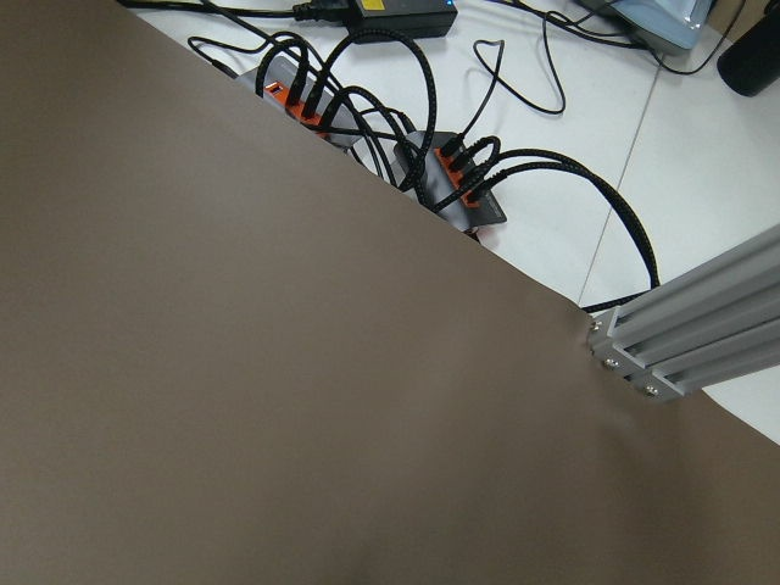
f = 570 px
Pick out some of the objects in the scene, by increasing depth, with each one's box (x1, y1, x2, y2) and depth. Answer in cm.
1. black cable: [321, 87, 425, 200], 40.3 cm
2. black cable: [255, 39, 310, 106], 41.2 cm
3. black cable: [448, 135, 501, 171], 42.9 cm
4. black cylinder: [717, 0, 780, 96], 69.8 cm

